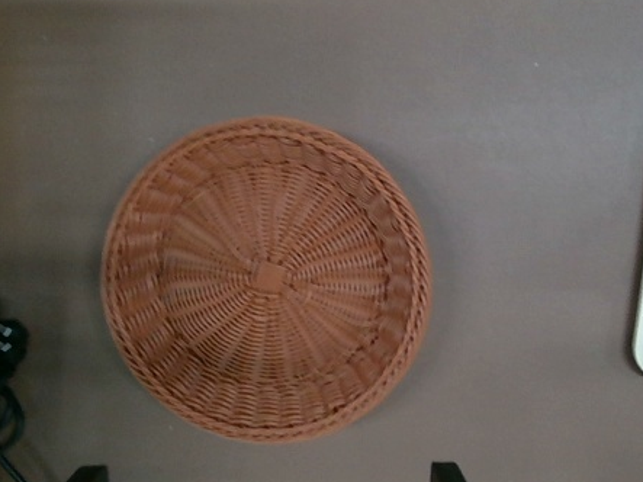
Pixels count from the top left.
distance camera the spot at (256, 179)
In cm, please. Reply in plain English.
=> The camera sees the spot at (256, 179) at a depth of 53.2 cm.
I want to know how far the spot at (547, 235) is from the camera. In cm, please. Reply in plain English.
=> The depth at the spot at (547, 235) is 53.7 cm.
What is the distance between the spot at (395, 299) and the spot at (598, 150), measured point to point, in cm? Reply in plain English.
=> In the real scene, the spot at (395, 299) and the spot at (598, 150) are separated by 24.3 cm, point to point.
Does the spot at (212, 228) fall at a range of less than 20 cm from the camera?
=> no
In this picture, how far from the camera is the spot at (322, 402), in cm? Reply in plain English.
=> The spot at (322, 402) appears at a camera distance of 52.7 cm.
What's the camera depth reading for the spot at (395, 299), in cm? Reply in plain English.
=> The spot at (395, 299) lies at roughly 52.3 cm from the camera.
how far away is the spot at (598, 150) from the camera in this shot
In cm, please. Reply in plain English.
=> The camera sees the spot at (598, 150) at a depth of 52.6 cm.
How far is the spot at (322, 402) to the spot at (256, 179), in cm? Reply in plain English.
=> The distance from the spot at (322, 402) to the spot at (256, 179) is 21.8 cm.
